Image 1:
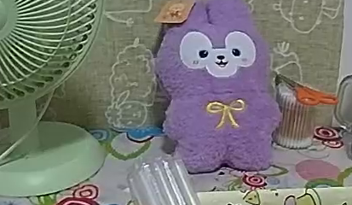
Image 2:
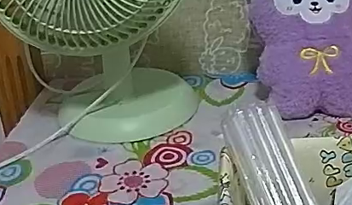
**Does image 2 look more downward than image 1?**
yes

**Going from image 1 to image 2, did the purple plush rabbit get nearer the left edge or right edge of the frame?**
right edge

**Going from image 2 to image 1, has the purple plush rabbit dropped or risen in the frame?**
dropped

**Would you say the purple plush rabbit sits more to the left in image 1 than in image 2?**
yes

